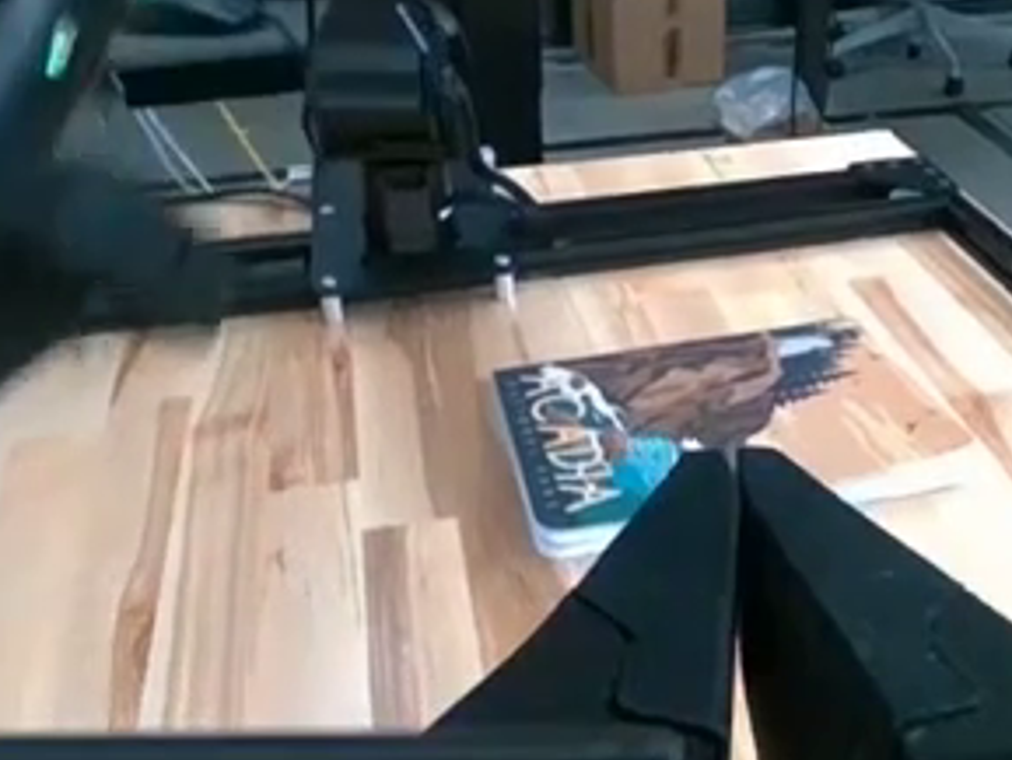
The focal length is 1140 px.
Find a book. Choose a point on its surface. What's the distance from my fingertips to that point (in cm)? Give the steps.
Where the fingertips would meet: pixel (746, 490), depth ≈ 10.9 cm
Book: pixel (789, 387), depth ≈ 60.9 cm
Ahead = object depth - fingertip depth = 60.9 - 10.9 = 50.0 cm
Right of the fingertips ≈ 7.2 cm
Down from the fingertips ≈ 3.0 cm
Straight-line distance = √(ahead² + right² + down²) = √(50.0² + 7.2² + 3.0²) = 50.6 cm
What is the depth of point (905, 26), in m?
3.48
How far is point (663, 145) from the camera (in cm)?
288.6
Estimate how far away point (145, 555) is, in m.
0.51
